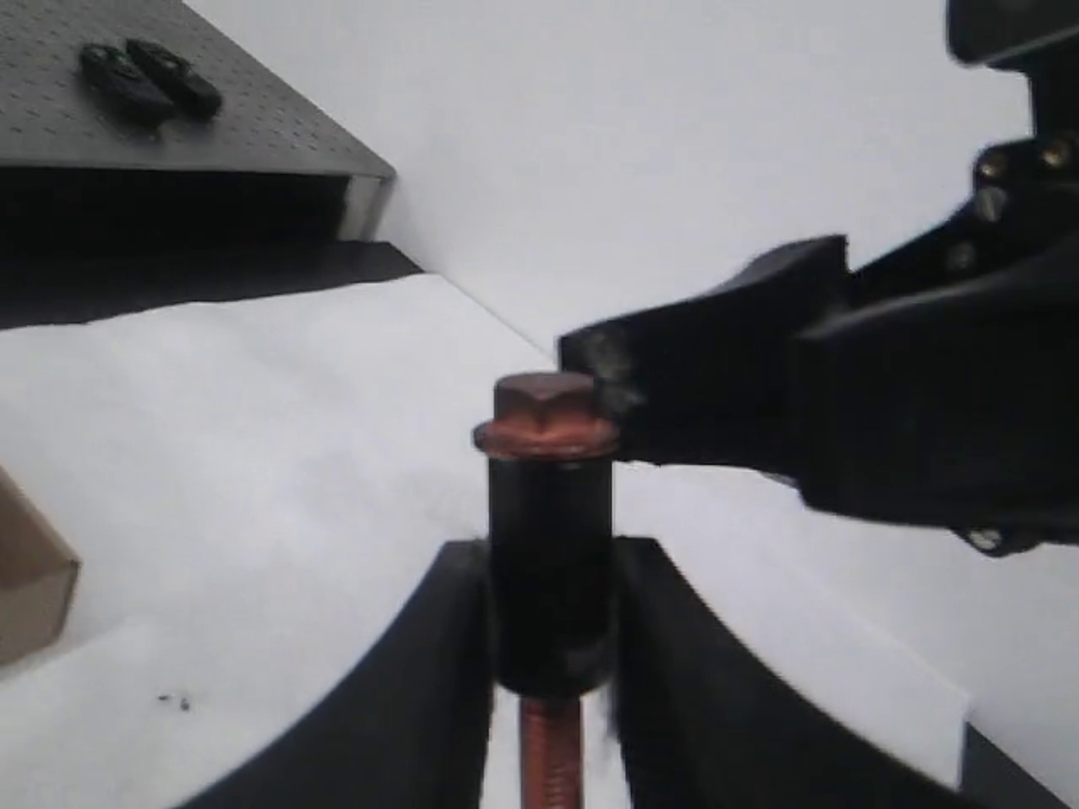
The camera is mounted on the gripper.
black sleeve position in the image:
(547, 557)
the copper bolt grip opening (centimetres):
1.5
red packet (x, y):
No red packet visible.
